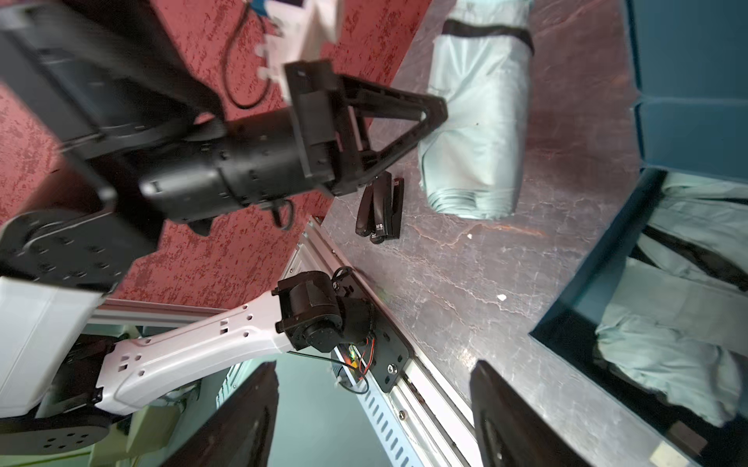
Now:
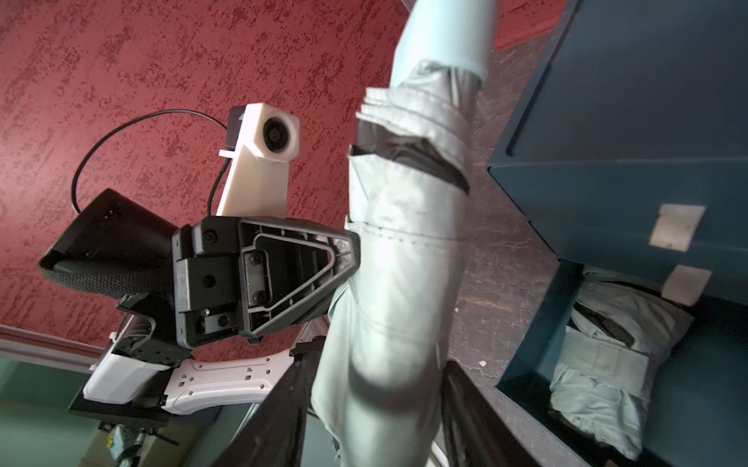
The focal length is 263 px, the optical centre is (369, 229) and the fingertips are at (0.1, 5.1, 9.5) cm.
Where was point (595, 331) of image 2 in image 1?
[685, 268]
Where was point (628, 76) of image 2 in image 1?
out of view
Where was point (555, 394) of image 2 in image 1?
[606, 341]
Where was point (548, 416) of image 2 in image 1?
[592, 365]
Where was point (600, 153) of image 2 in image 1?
out of view
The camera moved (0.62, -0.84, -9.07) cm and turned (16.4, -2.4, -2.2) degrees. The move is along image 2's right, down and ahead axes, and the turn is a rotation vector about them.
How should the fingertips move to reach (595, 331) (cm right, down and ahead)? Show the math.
In image 1: (685, 268)
Lens distortion: small
With the camera's turn undone = (685, 268) rotated by (-16.4, 2.4, 2.2) degrees = (745, 371)
Disparity in x = 745 - 595 = 150 px
Pixels from centre = 745 - 369 = 376 px
Depth = (focal length * move right - pixels from centre * move ahead) / disparity = (263 * 0.62 - 376 * (-9.07)) / 150 = (163.06 - (-3410.32)) / 150 = 3573.38 / 150 = 23.8 cm
Right of the camera ~ 20.6 cm
Down from the camera ~ 8.7 cm
From the fingertips = (right, down, depth) - fingertips = (20.6, 8.7, 23.8) - (0.1, 5.1, 9.5) = (20.5, 3.6, 14.3) cm
Would the fingertips close on that exact spot? no
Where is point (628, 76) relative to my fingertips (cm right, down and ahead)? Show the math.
In image 1: out of view, so can't triangulate
Depth by eye ~ 14.6 cm
Right of the camera ~ 14.5 cm
Down from the camera ~ -7.9 cm
From the fingertips = (right, down, depth) - fingertips = (14.5, -7.9, 14.6) - (0.1, 5.1, 9.5) = (14.4, -13.0, 5.1) cm
Would the fingertips close on that exact spot? no
